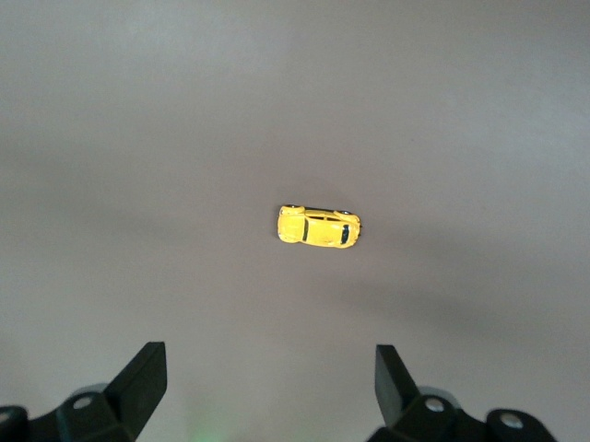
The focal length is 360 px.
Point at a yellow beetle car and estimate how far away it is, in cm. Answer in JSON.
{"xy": [323, 227], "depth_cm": 43.1}
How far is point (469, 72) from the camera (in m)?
0.410
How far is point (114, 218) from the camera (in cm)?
48.3
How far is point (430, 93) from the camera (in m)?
0.418
